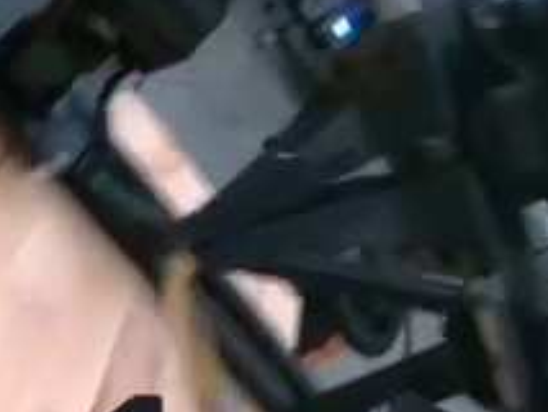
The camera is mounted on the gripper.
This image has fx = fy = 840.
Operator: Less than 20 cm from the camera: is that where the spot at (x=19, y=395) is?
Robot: no
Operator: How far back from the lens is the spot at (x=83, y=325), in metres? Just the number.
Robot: 0.537
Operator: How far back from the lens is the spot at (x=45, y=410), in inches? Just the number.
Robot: 18.4
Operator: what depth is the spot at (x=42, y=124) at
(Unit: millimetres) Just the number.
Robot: 562
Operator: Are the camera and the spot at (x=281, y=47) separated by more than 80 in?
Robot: yes
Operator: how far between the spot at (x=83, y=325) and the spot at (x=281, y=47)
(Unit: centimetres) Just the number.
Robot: 368.6
